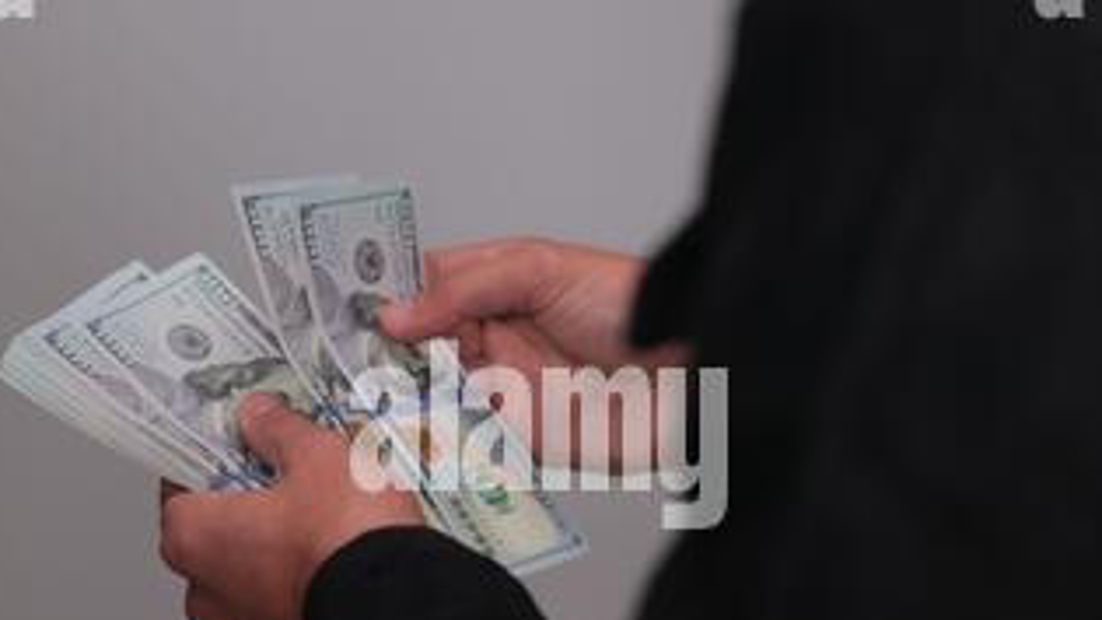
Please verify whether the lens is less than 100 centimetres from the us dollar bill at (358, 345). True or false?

true

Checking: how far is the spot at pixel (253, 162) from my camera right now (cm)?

74.0

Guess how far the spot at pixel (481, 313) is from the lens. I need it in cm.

71.2

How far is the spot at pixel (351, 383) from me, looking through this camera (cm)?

71.2

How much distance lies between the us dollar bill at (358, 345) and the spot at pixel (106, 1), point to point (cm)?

14.4

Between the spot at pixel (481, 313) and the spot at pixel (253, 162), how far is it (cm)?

10.2

